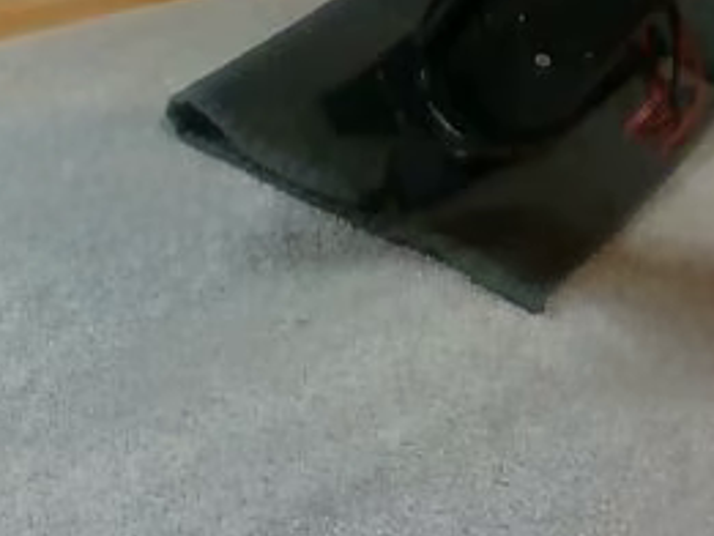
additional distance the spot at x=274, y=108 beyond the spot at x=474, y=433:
110 millimetres.
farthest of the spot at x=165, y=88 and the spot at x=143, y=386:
The spot at x=165, y=88.
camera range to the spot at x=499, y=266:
617 millimetres.
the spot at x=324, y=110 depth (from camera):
664 millimetres.
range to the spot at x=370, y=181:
636 millimetres.
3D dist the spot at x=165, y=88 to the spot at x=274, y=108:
48 millimetres.
